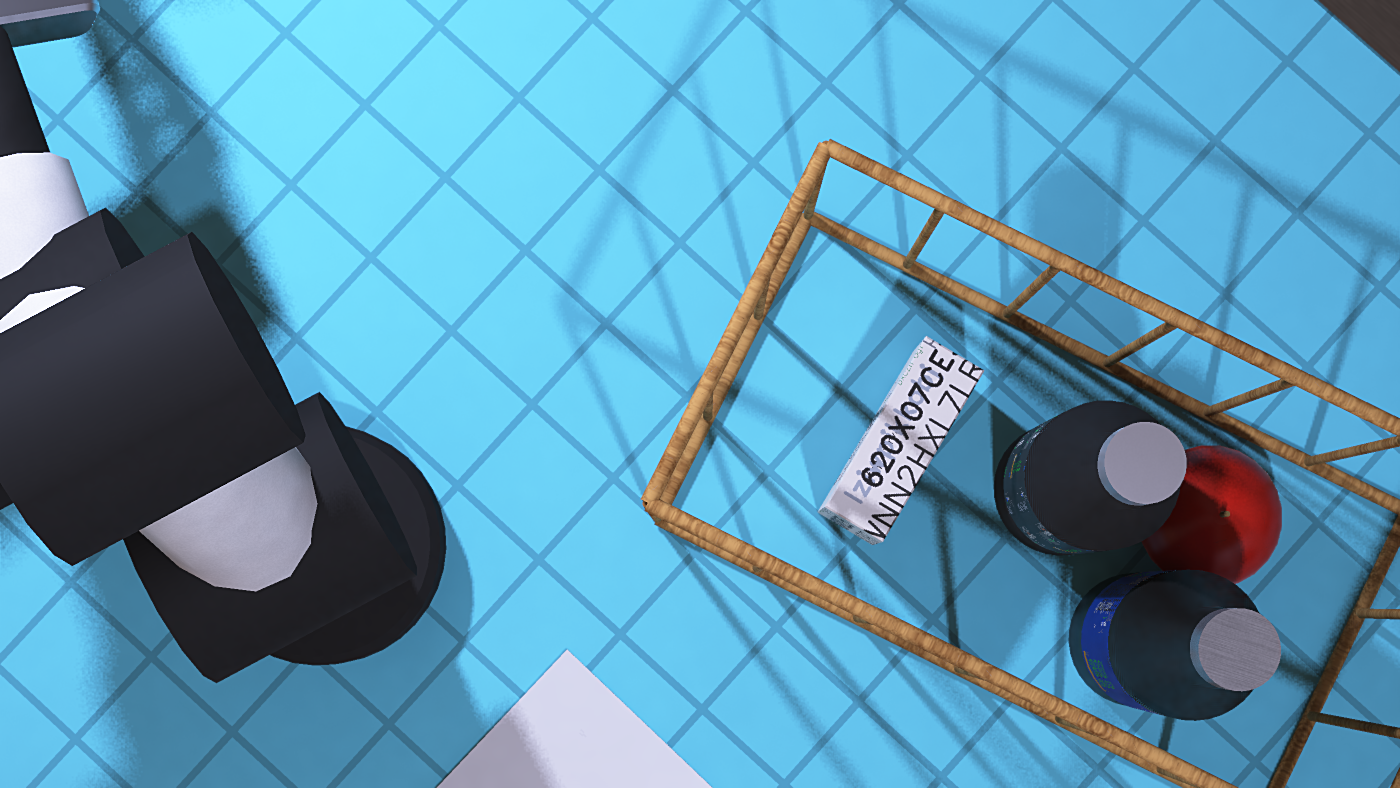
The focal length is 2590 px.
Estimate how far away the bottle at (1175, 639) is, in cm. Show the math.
True size ≈ 5.8 cm
Endpoints: (1175, 570), (1175, 717)
Apparent size = 717 - 570 = 147 px
Distance from the camera = focal length · true size / apparent size = 2590 · 5.8 / 147 = 102.2 cm
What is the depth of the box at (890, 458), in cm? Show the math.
True size ≈ 8.9 cm
Endpoints: (848, 530), (953, 352)
Apparent size = √((953 - 848)² + (530 - 352)²) = 207 px
Distance from the camera = focal length · true size / apparent size = 2590 · 8.9 / 207 = 111.4 cm
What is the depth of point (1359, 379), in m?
1.18
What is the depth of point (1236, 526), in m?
1.12
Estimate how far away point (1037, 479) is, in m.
1.03
